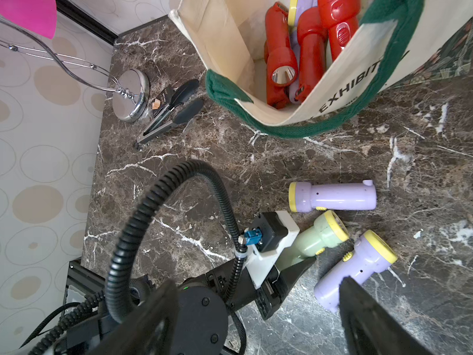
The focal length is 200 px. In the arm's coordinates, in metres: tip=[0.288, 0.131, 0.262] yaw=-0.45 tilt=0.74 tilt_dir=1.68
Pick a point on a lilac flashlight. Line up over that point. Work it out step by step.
Lilac flashlight: pixel (336, 196)
Where the gripper would land: (323, 235)
Error right in the image ≈ 0.019 m
Error up in the image ≈ 0.053 m
Image right, in the arm's axes = (cos(yaw), sin(yaw)) = (cos(-0.45), sin(-0.45)) = (0.900, -0.435)
Image up, in the arm's axes = (-sin(yaw), cos(yaw)) = (0.435, 0.900)
Move = error right × image right + error up × image up = 0.019 × (0.900, -0.435) + 0.053 × (0.435, 0.900) = (0.040, 0.039) m
Goal = tip + move = (0.288, 0.131) + (0.040, 0.039) = (0.328, 0.170) m
Distance to move = √(0.040² + 0.039²) = 0.056 m
Lined up to begin with (within 0.02 m)? 0.056 ≥ 0.02, so no
